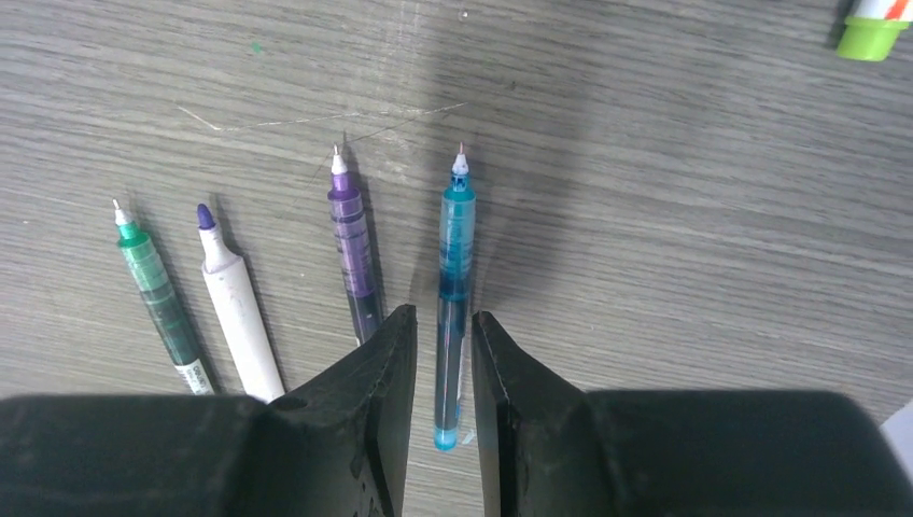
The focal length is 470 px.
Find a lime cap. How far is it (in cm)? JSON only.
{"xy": [870, 37], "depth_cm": 9.6}
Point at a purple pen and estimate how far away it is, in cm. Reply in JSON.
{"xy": [347, 209], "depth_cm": 12.9}
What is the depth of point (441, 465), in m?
0.20
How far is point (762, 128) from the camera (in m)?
0.11
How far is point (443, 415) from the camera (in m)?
0.17
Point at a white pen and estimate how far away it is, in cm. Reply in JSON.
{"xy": [226, 277], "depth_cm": 14.5}
